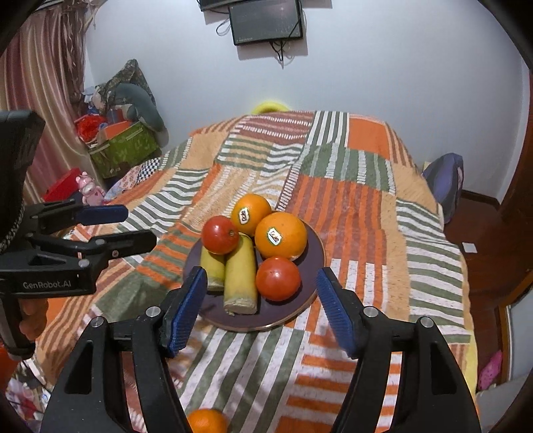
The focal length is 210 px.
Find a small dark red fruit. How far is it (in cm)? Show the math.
Position in the image: (219, 232)
Opposite edges: (208, 220), (230, 251)
Span in pixels = √((230 − 208)² + (251 − 220)²) = 38 px
Real span ≈ 4.7 cm
Distance = focal length × real span ÷ span in pixels = 210 × 4.7 ÷ 38 = 26.0 cm
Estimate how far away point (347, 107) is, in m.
1.022
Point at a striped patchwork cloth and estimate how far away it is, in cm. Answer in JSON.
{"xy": [343, 172], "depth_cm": 38.2}
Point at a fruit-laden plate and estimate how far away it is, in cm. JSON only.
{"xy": [270, 314], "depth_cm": 21.3}
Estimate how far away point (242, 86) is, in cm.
109.9
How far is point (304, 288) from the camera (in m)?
0.229
